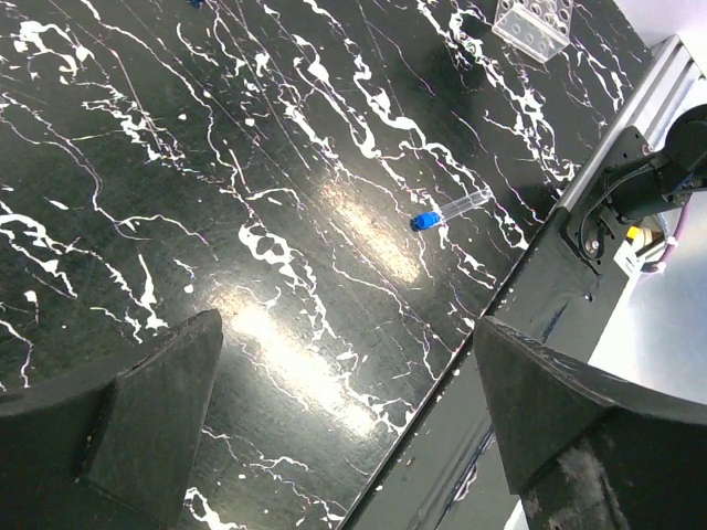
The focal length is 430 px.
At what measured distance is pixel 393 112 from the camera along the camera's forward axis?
15.31 inches

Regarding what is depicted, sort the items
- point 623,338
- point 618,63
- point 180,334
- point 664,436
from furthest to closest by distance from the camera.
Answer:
point 618,63, point 623,338, point 180,334, point 664,436

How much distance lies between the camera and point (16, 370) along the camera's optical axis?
0.251 m

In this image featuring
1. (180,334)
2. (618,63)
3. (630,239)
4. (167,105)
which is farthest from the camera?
(618,63)

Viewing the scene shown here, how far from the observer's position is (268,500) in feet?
0.974

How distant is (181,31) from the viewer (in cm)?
32.2

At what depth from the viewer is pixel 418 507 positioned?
33.8cm

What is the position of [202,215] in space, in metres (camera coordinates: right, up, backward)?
(-0.109, 0.038, -0.308)

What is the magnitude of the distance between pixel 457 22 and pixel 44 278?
431 mm

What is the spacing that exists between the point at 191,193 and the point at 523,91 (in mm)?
364

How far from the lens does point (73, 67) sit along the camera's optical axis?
28.8 centimetres

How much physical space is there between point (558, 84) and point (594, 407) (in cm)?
51.0

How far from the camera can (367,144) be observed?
0.372 meters

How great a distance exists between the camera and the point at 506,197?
0.429 meters

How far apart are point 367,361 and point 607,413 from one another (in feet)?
0.901

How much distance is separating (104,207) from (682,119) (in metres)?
0.491

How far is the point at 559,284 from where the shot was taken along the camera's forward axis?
17.17 inches

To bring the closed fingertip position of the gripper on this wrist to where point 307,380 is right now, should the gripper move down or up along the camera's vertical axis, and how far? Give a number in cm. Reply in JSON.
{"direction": "down", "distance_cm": 6.4}

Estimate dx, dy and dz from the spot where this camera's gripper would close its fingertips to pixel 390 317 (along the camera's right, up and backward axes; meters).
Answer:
(0.031, -0.021, -0.207)

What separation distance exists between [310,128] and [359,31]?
11.3 centimetres

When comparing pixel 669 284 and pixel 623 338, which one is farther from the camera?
pixel 669 284

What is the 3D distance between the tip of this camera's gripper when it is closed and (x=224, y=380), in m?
0.182

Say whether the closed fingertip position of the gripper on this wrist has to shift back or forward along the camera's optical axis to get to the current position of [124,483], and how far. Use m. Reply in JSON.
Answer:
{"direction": "back", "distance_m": 0.064}

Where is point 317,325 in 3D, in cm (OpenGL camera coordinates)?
(-2.9, -4.3, -33.0)

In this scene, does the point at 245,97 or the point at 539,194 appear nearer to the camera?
the point at 245,97

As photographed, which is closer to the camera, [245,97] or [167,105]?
[167,105]

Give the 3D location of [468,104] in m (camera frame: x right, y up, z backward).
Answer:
(0.113, 0.164, -0.427)
